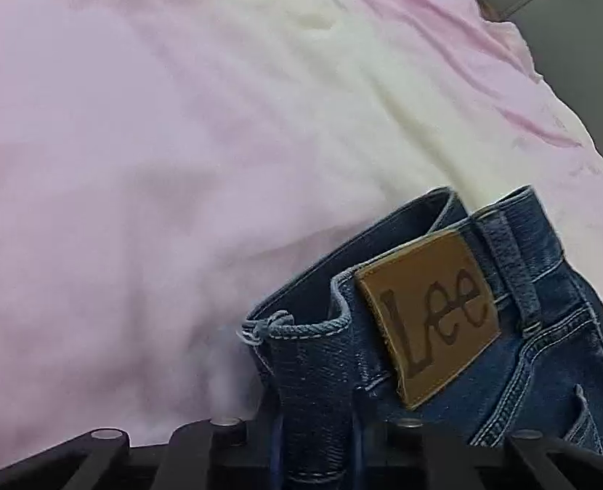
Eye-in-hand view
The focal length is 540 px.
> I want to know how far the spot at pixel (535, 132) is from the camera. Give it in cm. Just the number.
49.4
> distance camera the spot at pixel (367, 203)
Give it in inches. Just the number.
9.9
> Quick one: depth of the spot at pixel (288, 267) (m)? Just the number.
0.198
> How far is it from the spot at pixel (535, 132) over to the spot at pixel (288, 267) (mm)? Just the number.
397
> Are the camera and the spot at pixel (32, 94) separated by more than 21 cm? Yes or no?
no
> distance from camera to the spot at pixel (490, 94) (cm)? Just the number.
46.4
